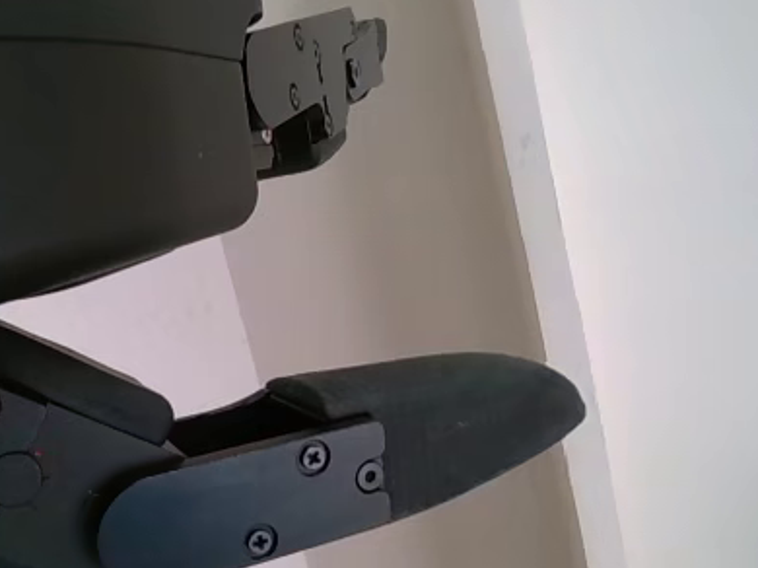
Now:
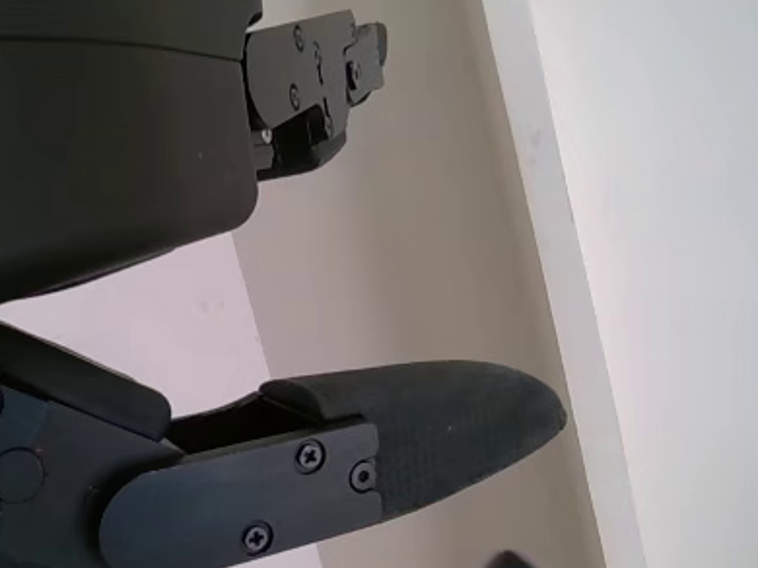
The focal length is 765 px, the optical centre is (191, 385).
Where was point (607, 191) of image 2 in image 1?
[597, 195]
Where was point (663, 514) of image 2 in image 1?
[647, 515]
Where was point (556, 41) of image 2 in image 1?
[549, 42]
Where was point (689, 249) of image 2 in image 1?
[678, 254]
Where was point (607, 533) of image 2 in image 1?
[591, 537]
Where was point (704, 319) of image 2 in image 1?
[692, 324]
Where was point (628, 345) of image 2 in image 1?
[616, 349]
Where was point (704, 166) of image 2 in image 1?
[695, 169]
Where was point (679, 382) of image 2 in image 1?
[665, 385]
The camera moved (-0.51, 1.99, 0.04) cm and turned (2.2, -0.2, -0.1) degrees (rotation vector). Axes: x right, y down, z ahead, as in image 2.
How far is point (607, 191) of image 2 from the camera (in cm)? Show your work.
Match in image 1: (597, 195)
Lens distortion: small
With the camera's turn undone = (597, 195) rotated by (-2.2, 0.2, 0.1) degrees = (597, 226)
Disparity in y = 226 - 191 = 35 px
Pixels from centre = 226 - 385 = -159 px
Depth = (focal length * move down - pixels from centre * move ahead) / disparity = (765 * 1.99 - (-159) * 0.04) / 35 = (1522.35 - (-6.36)) / 35 = 1528.71 / 35 = 43.7 cm
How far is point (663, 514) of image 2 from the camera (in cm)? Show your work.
Match in image 1: (647, 515)
Lens distortion: small
With the camera's turn undone = (647, 515) rotated by (-2.2, 0.2, 0.1) degrees = (654, 547)
Disparity in y = 547 - 514 = 33 px
Pixels from centre = 547 - 385 = 162 px
Depth = (focal length * move down - pixels from centre * move ahead) / disparity = (765 * 1.99 - 162 * 0.04) / 33 = (1522.35 - 6.48) / 33 = 1515.87 / 33 = 45.9 cm
